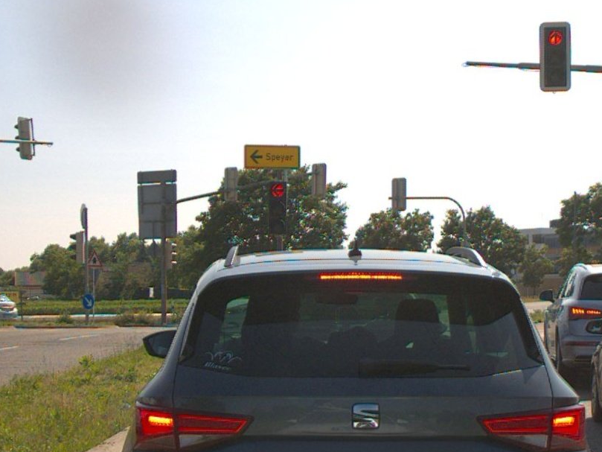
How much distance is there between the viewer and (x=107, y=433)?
10.5 m

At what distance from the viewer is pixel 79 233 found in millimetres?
45568

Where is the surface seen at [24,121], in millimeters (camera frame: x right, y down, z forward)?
(-9270, -3328, 40639)

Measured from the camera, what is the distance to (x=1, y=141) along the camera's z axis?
38.5 m

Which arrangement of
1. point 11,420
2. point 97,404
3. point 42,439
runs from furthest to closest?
point 97,404 → point 11,420 → point 42,439

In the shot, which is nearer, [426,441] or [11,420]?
[426,441]

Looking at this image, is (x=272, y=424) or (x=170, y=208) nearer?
(x=272, y=424)

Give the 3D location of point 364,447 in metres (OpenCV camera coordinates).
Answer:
(0.21, 0.70, 3.95)

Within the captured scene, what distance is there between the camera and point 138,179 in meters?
53.1

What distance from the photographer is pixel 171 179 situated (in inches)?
2062

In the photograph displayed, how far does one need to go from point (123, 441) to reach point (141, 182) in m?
43.1

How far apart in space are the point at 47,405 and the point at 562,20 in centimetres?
1623

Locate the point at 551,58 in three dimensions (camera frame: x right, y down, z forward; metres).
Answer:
(5.19, -3.30, 24.96)

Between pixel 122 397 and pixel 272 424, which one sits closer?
pixel 272 424

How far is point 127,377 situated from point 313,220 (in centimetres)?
5270

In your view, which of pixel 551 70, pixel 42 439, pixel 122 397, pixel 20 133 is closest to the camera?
pixel 42 439

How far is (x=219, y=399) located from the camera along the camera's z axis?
3997 mm

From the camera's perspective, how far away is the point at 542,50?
2507cm

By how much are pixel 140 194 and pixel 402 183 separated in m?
11.5

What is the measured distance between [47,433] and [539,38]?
17232 millimetres

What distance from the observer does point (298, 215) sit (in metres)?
68.1

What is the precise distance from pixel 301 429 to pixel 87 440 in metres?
6.35

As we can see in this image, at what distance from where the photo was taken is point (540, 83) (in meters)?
25.0
